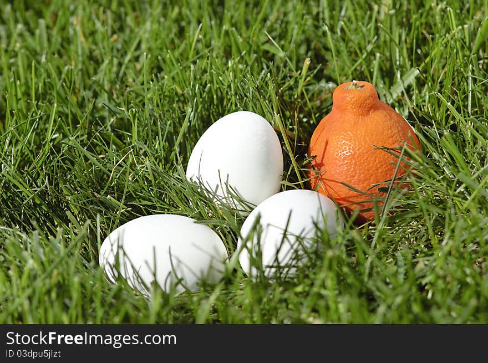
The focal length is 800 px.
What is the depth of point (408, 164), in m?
0.374
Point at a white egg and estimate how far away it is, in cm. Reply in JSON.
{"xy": [164, 253], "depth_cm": 34.9}
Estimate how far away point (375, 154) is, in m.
0.369
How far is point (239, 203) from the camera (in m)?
0.382
